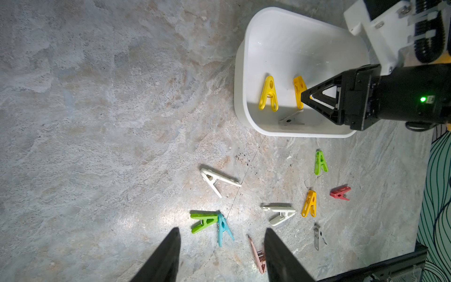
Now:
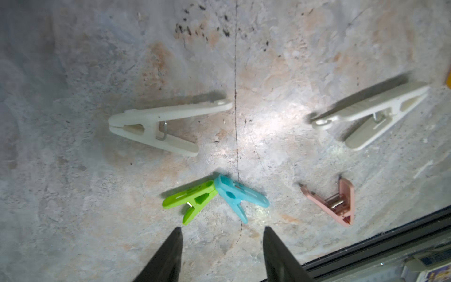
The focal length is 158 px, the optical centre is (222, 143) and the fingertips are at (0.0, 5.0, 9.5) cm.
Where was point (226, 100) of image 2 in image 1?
[238, 183]
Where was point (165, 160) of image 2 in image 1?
[204, 194]
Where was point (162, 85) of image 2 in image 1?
[222, 167]
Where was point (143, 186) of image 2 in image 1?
[186, 202]
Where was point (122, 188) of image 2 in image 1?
[177, 197]
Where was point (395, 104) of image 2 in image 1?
[286, 212]
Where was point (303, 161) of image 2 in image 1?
[253, 223]
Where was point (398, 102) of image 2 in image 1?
[287, 211]
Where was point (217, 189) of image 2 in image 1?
[219, 218]
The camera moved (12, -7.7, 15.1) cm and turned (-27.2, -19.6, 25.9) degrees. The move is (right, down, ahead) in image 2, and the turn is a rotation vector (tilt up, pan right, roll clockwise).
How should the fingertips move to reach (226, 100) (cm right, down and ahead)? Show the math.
In image 1: (238, 183)
Lens distortion: small
Without the rotation = (238, 183) rotated by (27.2, 19.6, -25.9) degrees = (297, 82)
Disparity in x = 297 - 226 = 71 px
Pixels from centre = 297 - 222 = 75 px
Depth = (focal length · move right - pixels from centre · move ahead) / disparity = (158 · 12 - 75 · 15.1) / 71 = (1896 - 1132.5) / 71 = 763.5 / 71 = 10.8 cm
Right of the camera = (x - centre x) · depth / focal length = (226 - 222) · 10.8 / 158 = 0.3 cm
Down from the camera = (y - centre y) · depth / focal length = (100 - 143) · 10.8 / 158 = -2.9 cm
Offset = (right, down, depth) - fingertips = (0.3, -2.9, 10.8) - (0.0, 5.0, 9.5) = (0.3, -7.9, 1.3) cm
If I closed now, would that point be between the fingertips? no
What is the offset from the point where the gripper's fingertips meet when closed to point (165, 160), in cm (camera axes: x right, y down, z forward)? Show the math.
In image 1: (204, 194)
Lens distortion: small
Without the rotation = (204, 194) rotated by (27.2, 19.6, -25.9) degrees = (265, 110)
Disparity in x = 265 - 165 = 100 px
Pixels from centre = 265 - 222 = 43 px
Depth = (focal length · move right - pixels from centre · move ahead) / disparity = (158 · 12 - 43 · 15.1) / 100 = (1896 - 649.3) / 100 = 1246.7 / 100 = 12.5 cm
Right of the camera = (x - centre x) · depth / focal length = (165 - 222) · 12.5 / 158 = -4.5 cm
Down from the camera = (y - centre y) · depth / focal length = (160 - 143) · 12.5 / 158 = 1.3 cm
Offset = (right, down, depth) - fingertips = (-4.5, 1.3, 12.5) - (0.0, 5.0, 9.5) = (-4.5, -3.7, 3.0) cm
If I closed now, would that point be between the fingertips? no
